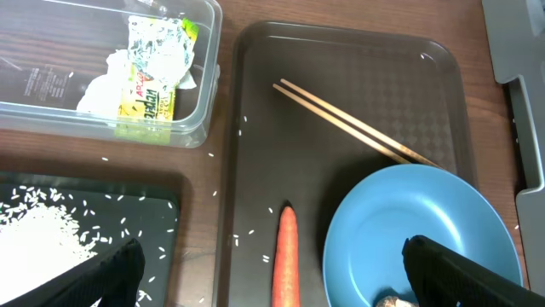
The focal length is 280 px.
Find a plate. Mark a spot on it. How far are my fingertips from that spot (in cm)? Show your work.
Where the fingertips would meet: pixel (271, 252), depth ~ 9.5 cm
Plate: pixel (411, 200), depth ~ 31.4 cm
Forward = object depth - fingertip depth = 31.4 - 9.5 = 21.9 cm
Right of the fingertips ~ 15.7 cm
Down from the fingertips ~ 2.0 cm
Distance = sqrt(forward**2 + right**2 + down**2) = sqrt(21.9**2 + 15.7**2 + 2.0**2) = 27.0 cm
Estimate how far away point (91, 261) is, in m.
0.073
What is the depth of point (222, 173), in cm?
30.8
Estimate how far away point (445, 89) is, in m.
0.371
